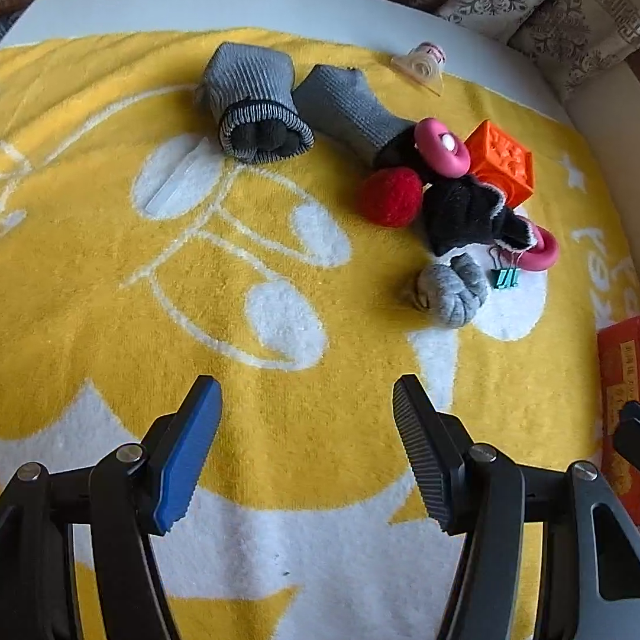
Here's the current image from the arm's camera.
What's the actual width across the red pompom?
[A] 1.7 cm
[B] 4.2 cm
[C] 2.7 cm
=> B
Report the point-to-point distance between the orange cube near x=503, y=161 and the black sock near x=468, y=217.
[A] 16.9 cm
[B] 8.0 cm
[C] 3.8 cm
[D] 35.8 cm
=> B
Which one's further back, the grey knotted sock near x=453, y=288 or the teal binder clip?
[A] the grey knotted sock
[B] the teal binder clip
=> B
